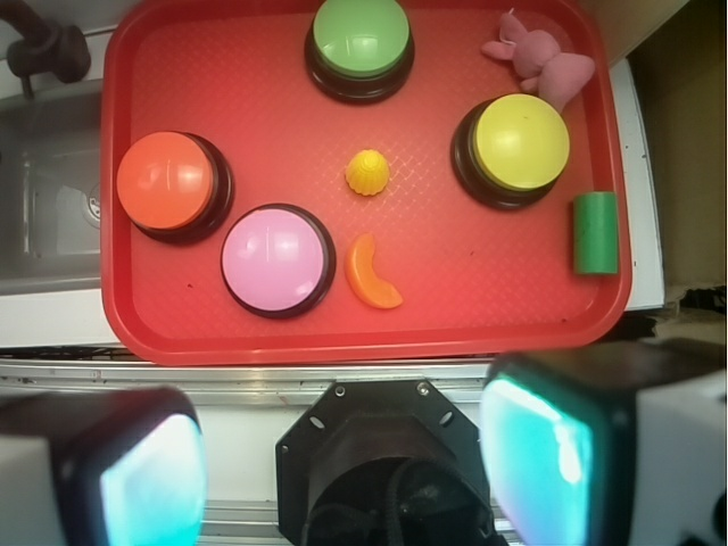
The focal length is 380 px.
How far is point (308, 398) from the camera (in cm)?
28.6
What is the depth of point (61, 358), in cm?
29.0
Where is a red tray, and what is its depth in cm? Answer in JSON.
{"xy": [211, 68], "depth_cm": 29.8}
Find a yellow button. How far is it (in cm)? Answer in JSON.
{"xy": [521, 135], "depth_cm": 26.3}
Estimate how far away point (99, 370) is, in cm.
28.6
